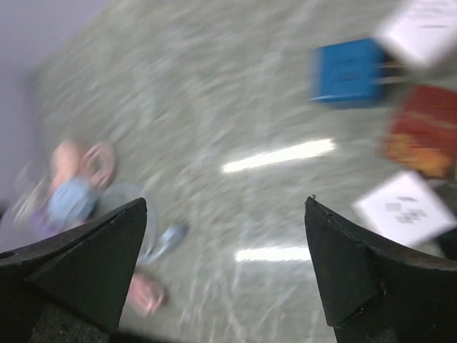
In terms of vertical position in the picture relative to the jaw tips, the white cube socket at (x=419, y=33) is further up.
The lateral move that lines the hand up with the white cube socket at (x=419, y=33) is 0.171 meters to the right.
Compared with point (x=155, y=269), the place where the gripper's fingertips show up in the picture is higher.
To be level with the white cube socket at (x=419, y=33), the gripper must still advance 0.174 meters.
